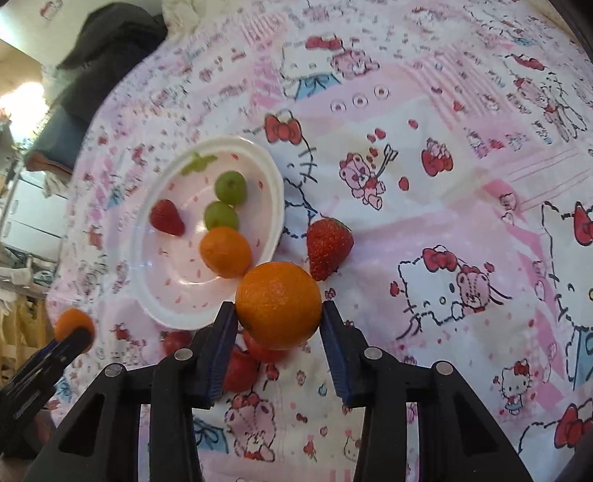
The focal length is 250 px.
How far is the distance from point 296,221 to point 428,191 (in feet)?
0.346

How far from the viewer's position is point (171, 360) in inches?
2.65

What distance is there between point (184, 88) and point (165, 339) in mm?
402

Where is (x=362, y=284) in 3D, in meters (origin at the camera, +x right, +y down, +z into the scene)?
(0.044, 0.028, 0.156)

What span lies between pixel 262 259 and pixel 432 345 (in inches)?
5.24

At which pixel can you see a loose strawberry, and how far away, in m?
(328,244), 0.154 m

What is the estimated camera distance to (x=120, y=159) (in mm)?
339

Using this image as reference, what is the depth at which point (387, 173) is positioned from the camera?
0.568 ft

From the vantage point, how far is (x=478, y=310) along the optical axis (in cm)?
11.4

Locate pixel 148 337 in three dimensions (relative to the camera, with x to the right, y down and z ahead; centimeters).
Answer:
(-16.0, 10.6, 21.8)

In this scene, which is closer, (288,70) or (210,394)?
(210,394)

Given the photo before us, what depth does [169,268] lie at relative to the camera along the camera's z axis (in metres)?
0.241

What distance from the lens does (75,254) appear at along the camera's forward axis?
30.4 centimetres

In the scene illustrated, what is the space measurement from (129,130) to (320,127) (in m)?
0.394

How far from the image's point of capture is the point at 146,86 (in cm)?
41.5

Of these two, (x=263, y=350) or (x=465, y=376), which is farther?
(x=263, y=350)

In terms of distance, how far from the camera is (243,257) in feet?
0.612
